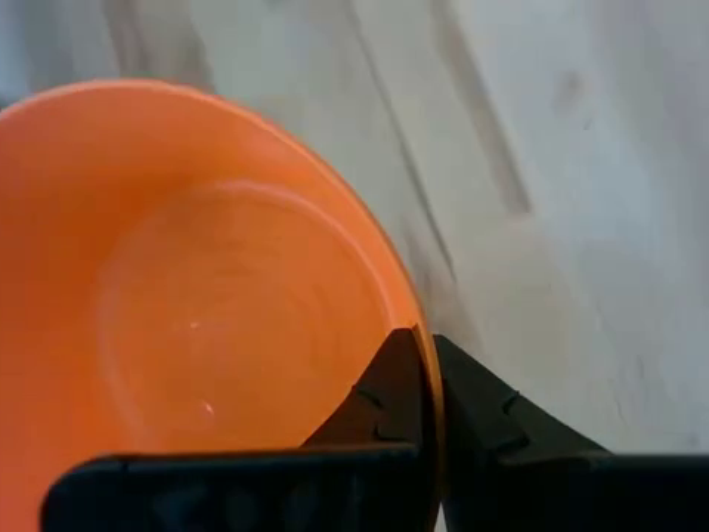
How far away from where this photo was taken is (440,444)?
0.264 ft

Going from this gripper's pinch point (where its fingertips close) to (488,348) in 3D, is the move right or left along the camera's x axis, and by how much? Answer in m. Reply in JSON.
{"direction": "right", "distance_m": 0.045}

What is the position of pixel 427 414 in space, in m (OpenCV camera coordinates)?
(0.012, 0.025, 0.080)

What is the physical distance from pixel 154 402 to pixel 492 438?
4.41 inches

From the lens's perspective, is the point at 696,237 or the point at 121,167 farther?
the point at 696,237

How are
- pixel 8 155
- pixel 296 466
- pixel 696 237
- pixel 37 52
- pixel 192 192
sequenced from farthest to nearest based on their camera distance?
pixel 37 52 → pixel 696 237 → pixel 192 192 → pixel 8 155 → pixel 296 466

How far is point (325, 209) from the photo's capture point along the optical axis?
4.72 inches

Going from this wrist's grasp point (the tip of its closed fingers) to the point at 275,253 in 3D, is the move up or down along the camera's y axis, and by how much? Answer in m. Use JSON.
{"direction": "up", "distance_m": 0.023}

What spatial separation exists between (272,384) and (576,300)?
0.14m

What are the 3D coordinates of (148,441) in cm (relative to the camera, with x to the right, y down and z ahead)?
(-5.9, 5.1, 14.1)

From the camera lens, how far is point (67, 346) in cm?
13.7

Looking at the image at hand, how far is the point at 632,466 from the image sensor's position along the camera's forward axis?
0.112 ft

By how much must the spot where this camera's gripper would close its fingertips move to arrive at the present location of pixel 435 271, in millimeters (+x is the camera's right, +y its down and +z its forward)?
(22, -18, 118)

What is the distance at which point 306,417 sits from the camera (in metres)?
0.14

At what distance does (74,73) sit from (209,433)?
0.896 ft

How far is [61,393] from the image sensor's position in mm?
135

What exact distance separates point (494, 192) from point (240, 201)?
12.7 centimetres

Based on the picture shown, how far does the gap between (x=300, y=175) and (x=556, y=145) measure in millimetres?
140

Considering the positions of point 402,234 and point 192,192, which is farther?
point 402,234

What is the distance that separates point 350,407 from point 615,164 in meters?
0.18

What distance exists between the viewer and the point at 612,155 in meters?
0.20

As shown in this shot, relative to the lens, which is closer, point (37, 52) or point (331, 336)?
point (331, 336)

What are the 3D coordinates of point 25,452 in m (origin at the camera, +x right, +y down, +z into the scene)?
(-0.084, 0.048, 0.126)

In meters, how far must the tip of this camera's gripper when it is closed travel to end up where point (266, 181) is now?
0.06

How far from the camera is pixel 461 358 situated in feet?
0.29

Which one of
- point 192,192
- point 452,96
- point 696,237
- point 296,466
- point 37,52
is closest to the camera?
point 296,466

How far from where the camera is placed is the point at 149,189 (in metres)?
0.13
